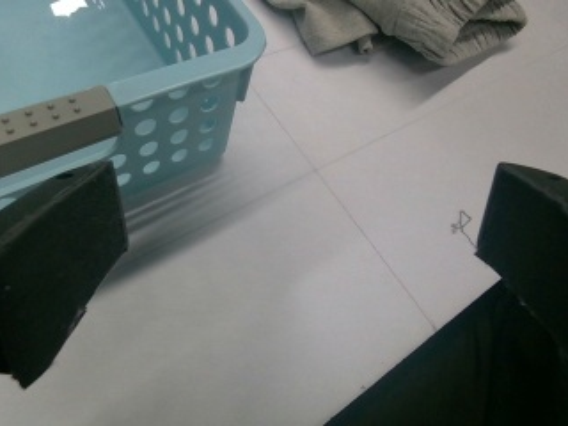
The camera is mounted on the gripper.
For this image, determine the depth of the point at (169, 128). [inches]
It's 6.4 inches away.
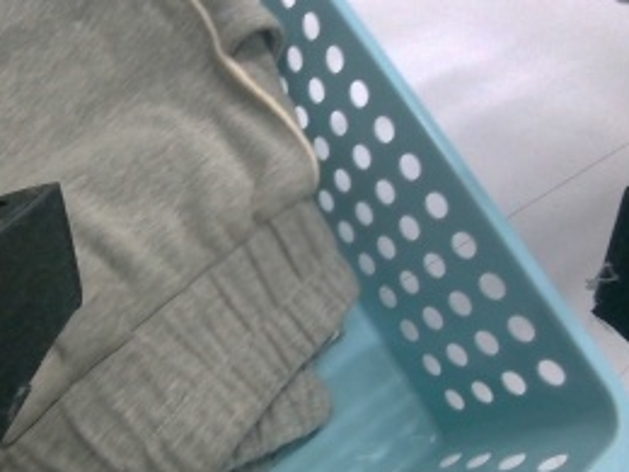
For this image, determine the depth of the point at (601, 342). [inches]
It's 10.0 inches away.
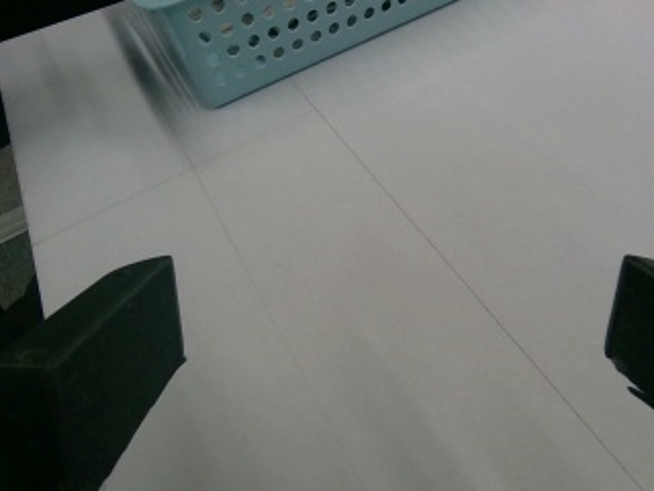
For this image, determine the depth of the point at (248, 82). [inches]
It's 12.5 inches away.
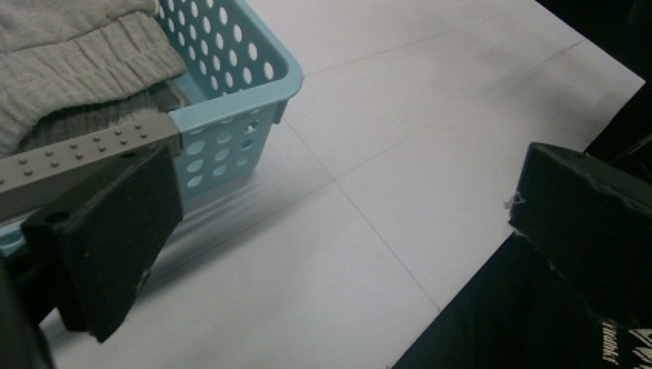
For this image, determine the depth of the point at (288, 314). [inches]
It's 6.9 inches away.
